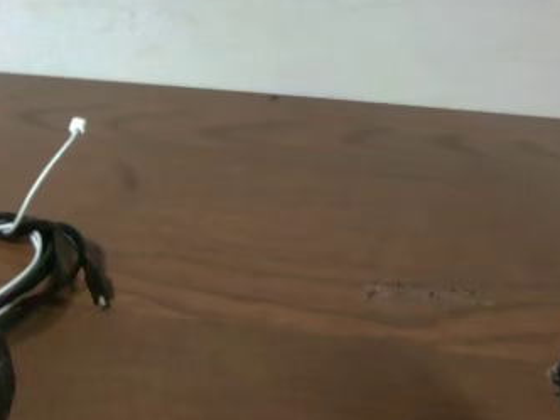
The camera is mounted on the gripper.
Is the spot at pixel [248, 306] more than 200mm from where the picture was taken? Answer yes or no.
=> Yes
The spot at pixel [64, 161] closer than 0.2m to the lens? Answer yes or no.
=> No
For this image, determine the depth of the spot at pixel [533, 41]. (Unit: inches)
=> 21.2in
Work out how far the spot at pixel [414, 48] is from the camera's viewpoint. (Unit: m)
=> 0.557m
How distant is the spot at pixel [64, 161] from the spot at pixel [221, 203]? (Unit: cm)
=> 15.2cm
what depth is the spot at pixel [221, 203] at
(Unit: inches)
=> 16.8in
